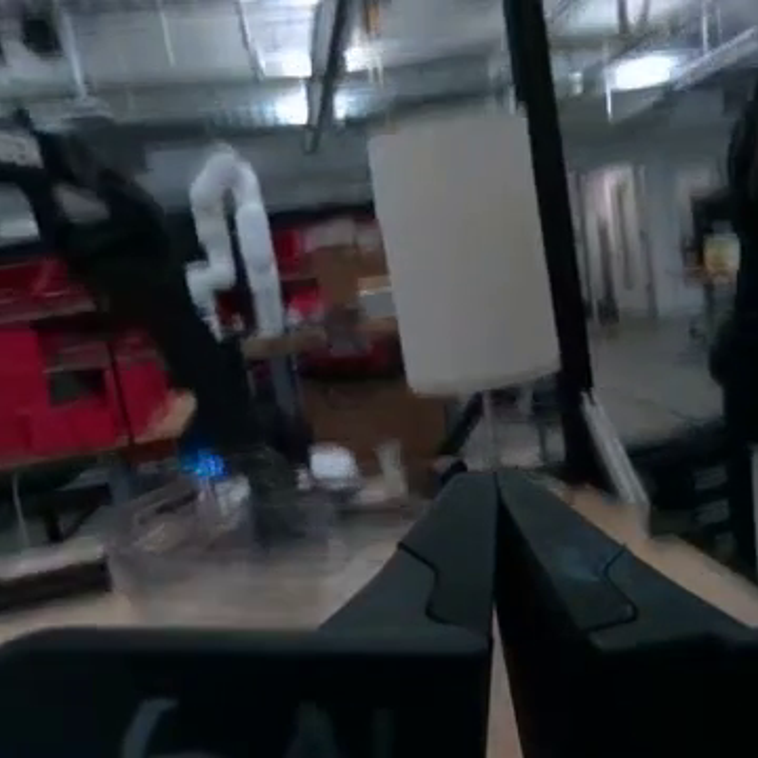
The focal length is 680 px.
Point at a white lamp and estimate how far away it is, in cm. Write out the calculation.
Position in the image: (449, 161)
Edge pixels: (443, 114), (483, 391)
Size in the image = sqrt((483 - 443)**2 + (391 - 114)**2) = 280 px
Actual size ~ 24.7 cm
Distance from the camera = focal length * actual size / size in the image = 680 * 24.7 / 280 = 60.0 cm
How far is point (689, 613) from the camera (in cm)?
6.2
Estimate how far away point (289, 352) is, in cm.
235.6
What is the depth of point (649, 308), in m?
5.15
